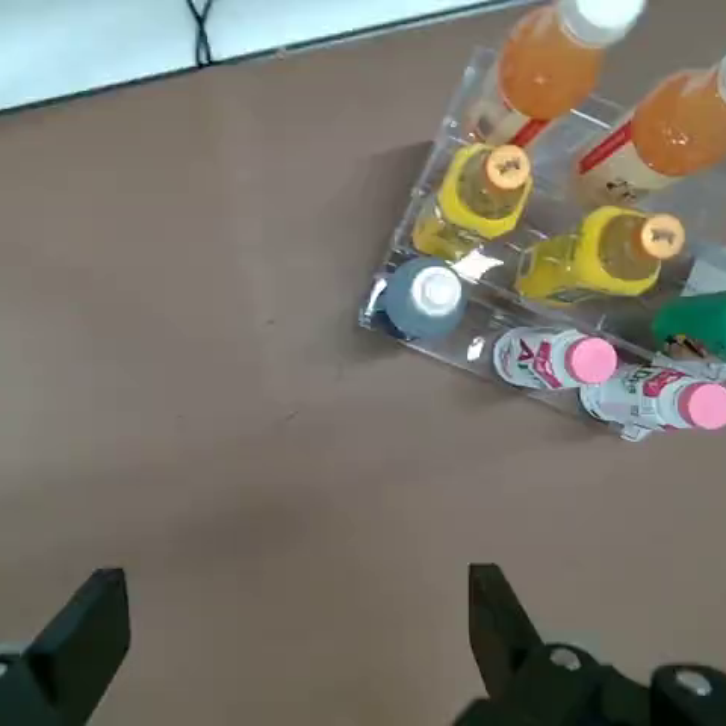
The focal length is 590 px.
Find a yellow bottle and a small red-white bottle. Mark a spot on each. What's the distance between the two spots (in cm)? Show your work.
Yellow bottle: pixel (611, 256), depth ≈ 39.9 cm
Small red-white bottle: pixel (548, 359), depth ≈ 52.8 cm
Gap across the image ≈ 6.9 cm
Depth gap = 52.8 − 39.9 = 12.9 cm
Straight-line distance = √(gap across the image² + depth gap²) = √(6.9² + 12.9²) = 14.6 cm
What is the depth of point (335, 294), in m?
0.684
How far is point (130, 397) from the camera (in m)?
0.686
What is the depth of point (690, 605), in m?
0.697
